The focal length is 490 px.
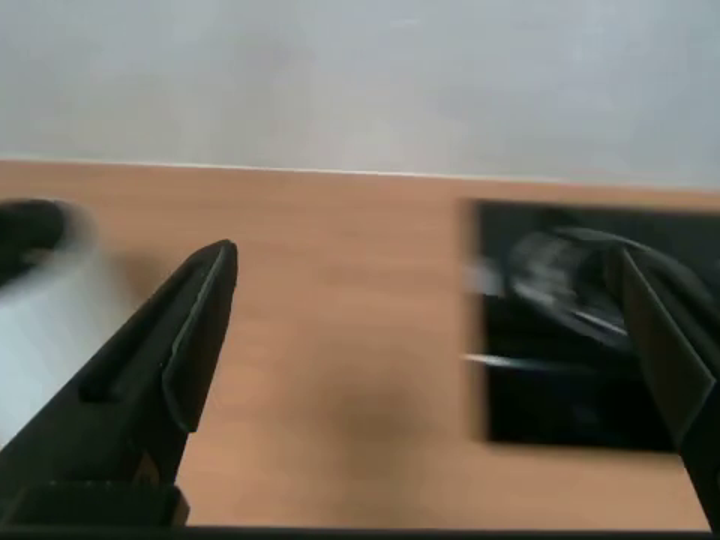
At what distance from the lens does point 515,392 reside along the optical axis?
1.672 feet

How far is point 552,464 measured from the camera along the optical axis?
1.478ft

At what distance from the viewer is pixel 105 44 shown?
749 millimetres

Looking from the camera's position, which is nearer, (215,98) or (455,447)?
(455,447)

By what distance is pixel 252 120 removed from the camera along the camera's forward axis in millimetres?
787

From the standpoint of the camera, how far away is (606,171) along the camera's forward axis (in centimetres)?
73.7

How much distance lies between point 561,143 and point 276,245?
1.477ft

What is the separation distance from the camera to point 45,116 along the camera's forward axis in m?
0.85

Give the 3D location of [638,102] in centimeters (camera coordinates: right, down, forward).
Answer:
(39.1, -23.5, 66.1)

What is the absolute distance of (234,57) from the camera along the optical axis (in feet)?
2.38

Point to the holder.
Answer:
(0, 324)

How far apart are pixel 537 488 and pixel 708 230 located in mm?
458

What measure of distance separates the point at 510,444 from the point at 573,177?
1.538 feet

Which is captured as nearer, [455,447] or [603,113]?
[455,447]

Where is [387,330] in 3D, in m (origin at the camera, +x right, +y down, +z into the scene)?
(0.035, 0.074, 0.593)

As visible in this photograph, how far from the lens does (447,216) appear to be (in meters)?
0.72

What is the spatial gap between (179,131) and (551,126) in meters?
0.59
